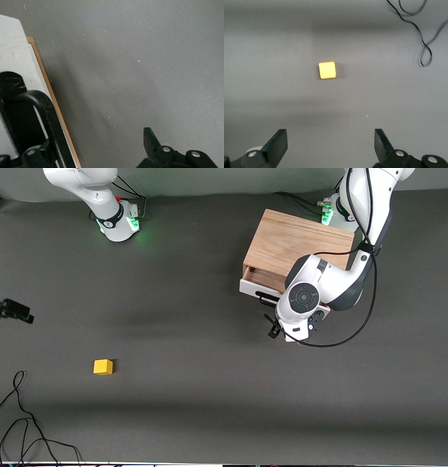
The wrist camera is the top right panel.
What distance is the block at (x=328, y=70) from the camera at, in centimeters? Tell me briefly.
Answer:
The z-distance from the camera to the block at (x=328, y=70) is 50 cm.
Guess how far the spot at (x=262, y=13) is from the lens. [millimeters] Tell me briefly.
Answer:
Seen from the camera, the spot at (x=262, y=13) lies at a depth of 526 mm.
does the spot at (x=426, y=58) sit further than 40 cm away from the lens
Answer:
Yes
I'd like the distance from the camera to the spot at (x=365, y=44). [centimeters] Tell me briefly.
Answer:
The spot at (x=365, y=44) lies at roughly 53 cm from the camera.
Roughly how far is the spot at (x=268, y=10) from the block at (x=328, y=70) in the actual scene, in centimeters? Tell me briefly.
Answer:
The spot at (x=268, y=10) and the block at (x=328, y=70) are 31 cm apart.
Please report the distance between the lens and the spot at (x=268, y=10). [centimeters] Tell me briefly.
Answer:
The spot at (x=268, y=10) is at a depth of 52 cm.
